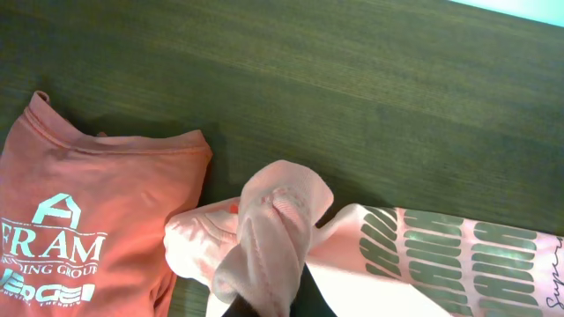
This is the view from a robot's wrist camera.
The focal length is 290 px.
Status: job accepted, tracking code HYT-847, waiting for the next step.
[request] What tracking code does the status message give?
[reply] The tracking code is HYT-847.
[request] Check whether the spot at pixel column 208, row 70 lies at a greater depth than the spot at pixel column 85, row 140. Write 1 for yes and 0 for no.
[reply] 1
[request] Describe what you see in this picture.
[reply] A folded reddish piece of fabric with white printing lies on the left of a dark surface. Beside it is a pale pink and white cloth with dark green stripes, bunched up near a dark gripper at the bottom of the view.
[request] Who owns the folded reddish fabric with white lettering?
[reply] The photo can't show who owns it.
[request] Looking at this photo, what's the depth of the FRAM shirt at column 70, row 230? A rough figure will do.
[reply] Approx. 255 mm
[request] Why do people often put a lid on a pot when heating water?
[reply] A lid keeps heat and steam in, so the water boils sooner.
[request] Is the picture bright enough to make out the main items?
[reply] Yes, the fabrics are lit well enough to see clearly, though the palest parts look washed out.
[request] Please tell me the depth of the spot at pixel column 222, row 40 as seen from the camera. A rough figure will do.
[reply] Approx. 333 mm
